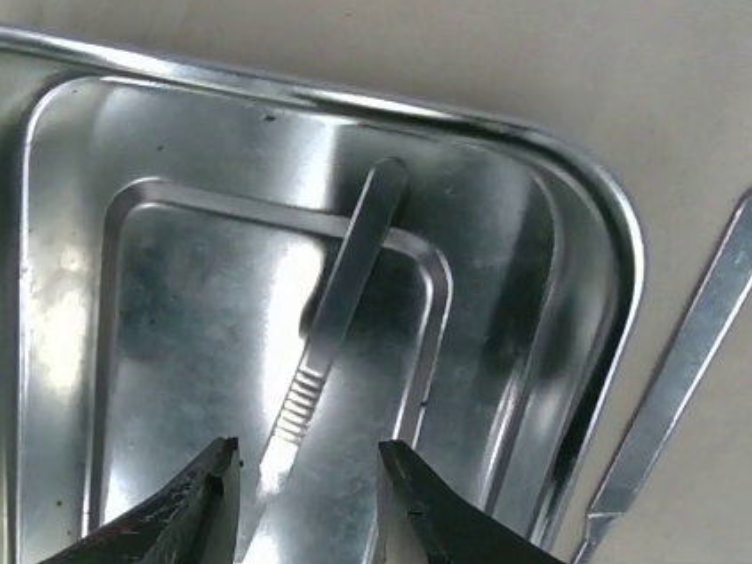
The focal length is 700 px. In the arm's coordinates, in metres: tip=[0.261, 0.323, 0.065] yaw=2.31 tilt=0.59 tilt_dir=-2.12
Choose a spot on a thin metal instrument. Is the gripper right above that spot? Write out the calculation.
Thin metal instrument: pixel (384, 189)
Spot straight below the gripper: (343, 379)
Gap right in the picture: about 0.010 m
Gap up in the picture: about 0.051 m
Picture right, in the arm's axes = (cos(yaw), sin(yaw)) = (cos(2.31), sin(2.31)) = (-0.674, 0.739)
Picture up, in the arm's axes = (-sin(yaw), cos(yaw)) = (-0.739, -0.674)
Move = gap right * picture right + gap up * picture up = 0.010 * (-0.674, 0.739) + 0.051 * (-0.739, -0.674) = (-0.044, -0.027) m
New position = tip + move = (0.261, 0.323) + (-0.044, -0.027) = (0.217, 0.296) m
Distance to move = sqrt((-0.044)^2 + (-0.027)^2) = 0.052 m
Lined up (within 0.02 m)? 0.052 >= 0.02, so no
